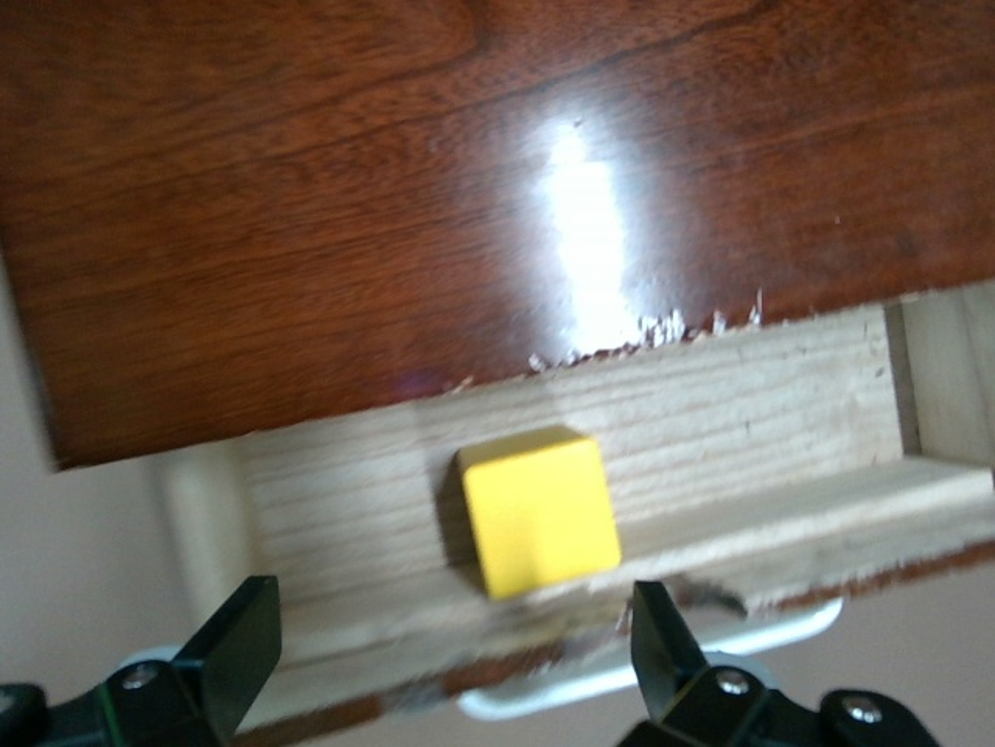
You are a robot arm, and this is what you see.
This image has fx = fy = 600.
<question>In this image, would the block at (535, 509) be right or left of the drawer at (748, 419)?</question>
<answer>left</answer>
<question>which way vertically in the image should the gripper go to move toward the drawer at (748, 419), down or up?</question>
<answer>up</answer>
